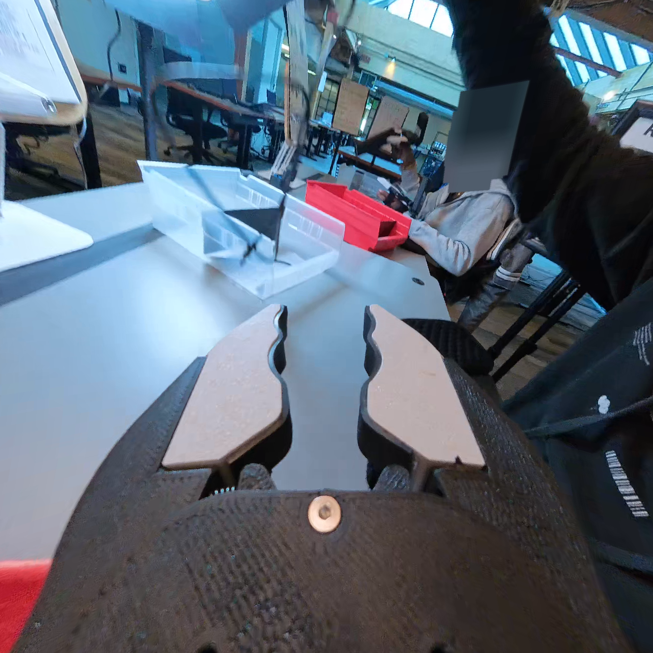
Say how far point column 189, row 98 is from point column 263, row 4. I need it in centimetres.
That's roughly 309.4 centimeters.
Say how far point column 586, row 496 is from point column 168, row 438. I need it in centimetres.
That's roughly 35.8 centimeters.
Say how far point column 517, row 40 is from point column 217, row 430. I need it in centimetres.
That's roughly 51.0 centimeters.
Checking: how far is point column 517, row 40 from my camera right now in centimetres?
I'd estimate 32.3 centimeters.
